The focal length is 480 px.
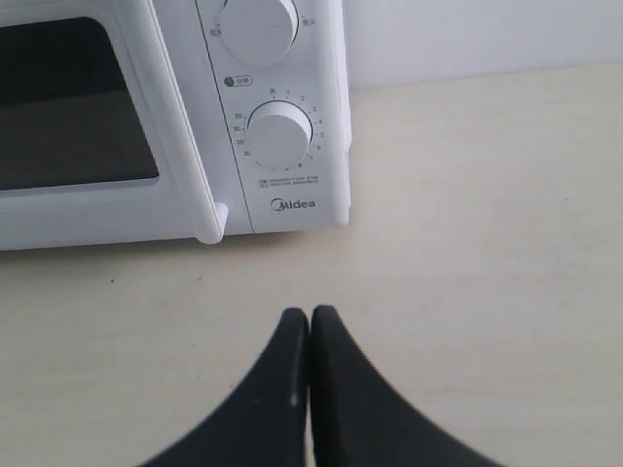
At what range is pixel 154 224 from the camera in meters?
0.388

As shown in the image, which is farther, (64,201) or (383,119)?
(383,119)

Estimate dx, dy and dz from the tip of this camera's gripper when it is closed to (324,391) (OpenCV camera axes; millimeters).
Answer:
(3, 0, -34)

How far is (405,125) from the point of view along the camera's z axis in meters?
0.593

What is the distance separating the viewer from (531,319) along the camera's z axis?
33.9 centimetres

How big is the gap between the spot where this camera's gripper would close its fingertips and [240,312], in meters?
0.265

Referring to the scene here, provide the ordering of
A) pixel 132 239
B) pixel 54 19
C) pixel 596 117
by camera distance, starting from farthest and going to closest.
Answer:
pixel 596 117
pixel 132 239
pixel 54 19

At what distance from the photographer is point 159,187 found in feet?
1.185

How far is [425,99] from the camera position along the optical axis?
64.5 cm

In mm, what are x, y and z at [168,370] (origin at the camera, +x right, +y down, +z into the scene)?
(-100, 112, 341)

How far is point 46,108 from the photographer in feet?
1.137

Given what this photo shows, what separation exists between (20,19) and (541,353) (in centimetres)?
39.7

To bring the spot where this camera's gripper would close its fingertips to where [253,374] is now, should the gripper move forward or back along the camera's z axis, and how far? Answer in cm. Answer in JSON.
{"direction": "back", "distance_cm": 3.5}

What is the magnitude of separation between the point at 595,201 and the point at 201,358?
364mm

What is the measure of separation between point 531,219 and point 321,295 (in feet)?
0.656

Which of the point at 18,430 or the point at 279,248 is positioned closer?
the point at 18,430

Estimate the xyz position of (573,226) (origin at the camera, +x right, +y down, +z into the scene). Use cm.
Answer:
(22.4, 1.2, 41.1)

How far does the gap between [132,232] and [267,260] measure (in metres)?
0.114

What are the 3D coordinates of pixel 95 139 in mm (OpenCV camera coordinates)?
(-159, -54, 358)

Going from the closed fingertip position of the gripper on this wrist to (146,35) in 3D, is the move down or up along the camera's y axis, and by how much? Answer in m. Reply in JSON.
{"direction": "up", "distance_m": 0.133}

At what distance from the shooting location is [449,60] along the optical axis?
2.167 feet

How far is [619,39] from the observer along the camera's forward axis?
0.630 meters

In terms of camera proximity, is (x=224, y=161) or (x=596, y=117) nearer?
(x=224, y=161)

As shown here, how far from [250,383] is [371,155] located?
480 mm

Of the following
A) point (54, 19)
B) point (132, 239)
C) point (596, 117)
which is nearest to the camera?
point (54, 19)

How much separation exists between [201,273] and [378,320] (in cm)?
16.1

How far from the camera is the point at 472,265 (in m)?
0.389
